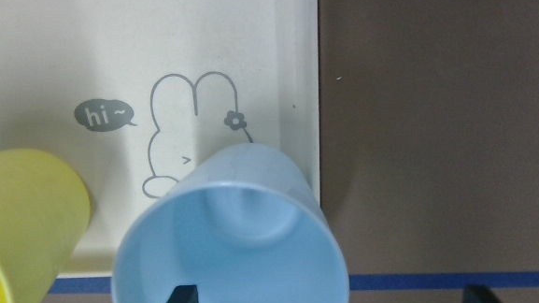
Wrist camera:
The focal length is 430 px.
Query: Seen from the camera, which direction should I sweep my arm to get from the yellow cup at column 36, row 220 over to the pale blue cup at column 234, row 267: left or right?
(A) right (B) left
Result: A
Query: Which piece, left or right, would the pale blue cup at column 234, row 267 land in if the picture were sliced top to bottom at a point between the yellow cup at column 36, row 220 and the pale blue cup at column 234, row 267?
(A) right (B) left
Result: A
Query: Cropping slivers off the image's upper edge, which object is lost sooner, the pale blue cup at column 234, row 267 or the yellow cup at column 36, row 220?
(A) the yellow cup (B) the pale blue cup
Result: A
